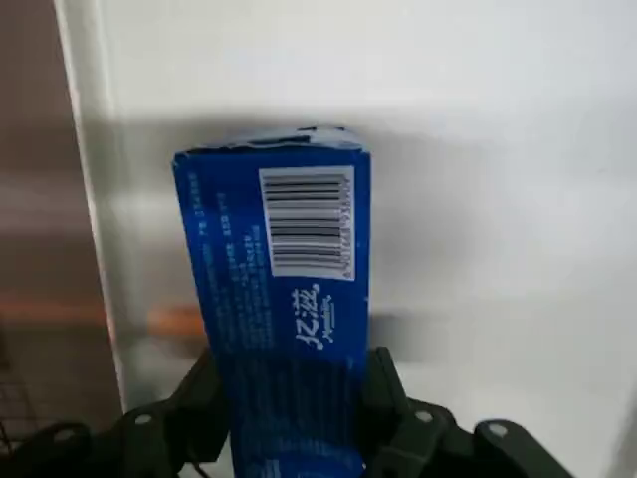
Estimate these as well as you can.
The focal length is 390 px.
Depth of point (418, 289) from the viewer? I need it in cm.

approximately 17.8cm

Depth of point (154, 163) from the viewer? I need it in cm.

approximately 16.6cm

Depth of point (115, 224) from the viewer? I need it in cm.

approximately 17.7cm

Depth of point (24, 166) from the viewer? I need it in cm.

approximately 17.2cm

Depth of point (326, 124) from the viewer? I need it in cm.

approximately 15.6cm

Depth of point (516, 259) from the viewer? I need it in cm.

approximately 17.0cm

